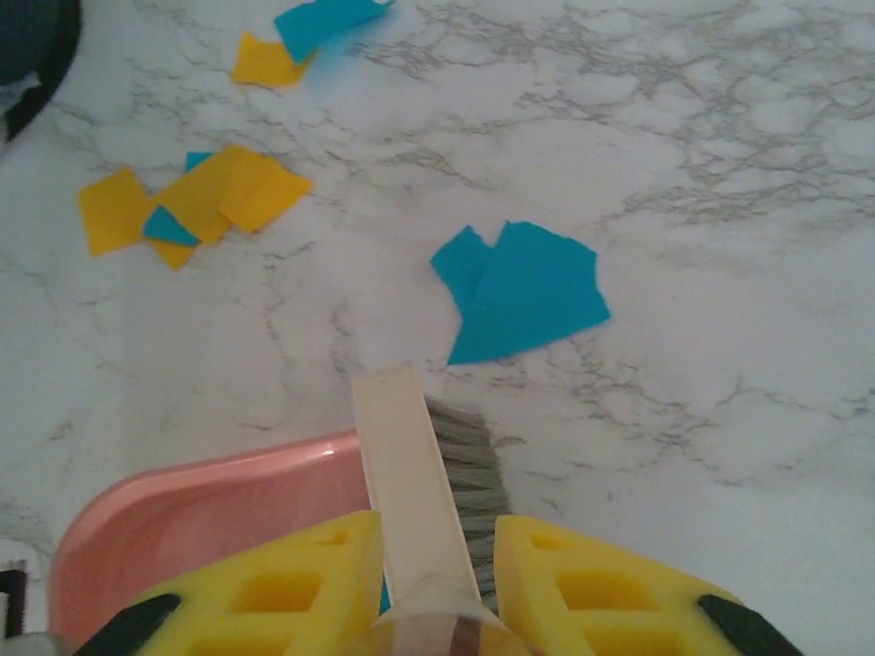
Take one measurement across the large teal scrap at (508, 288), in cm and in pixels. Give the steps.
Actual size ≈ 7.1 cm
Edge pixels: (453, 297), (596, 274)
Size in the image = √((596 − 453)² + (297 − 274)²) = 145 px
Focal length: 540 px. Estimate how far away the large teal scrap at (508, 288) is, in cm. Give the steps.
Distance from the camera = focal length × actual size ÷ size in the image = 540 × 7.1 ÷ 145 = 26.4 cm
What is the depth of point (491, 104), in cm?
30.8
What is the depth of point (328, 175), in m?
0.306
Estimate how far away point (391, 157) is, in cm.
30.4
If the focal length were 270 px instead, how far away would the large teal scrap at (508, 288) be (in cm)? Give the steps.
Distance from the camera = focal length × actual size ÷ size in the image = 270 × 7.1 ÷ 145 = 13.2 cm
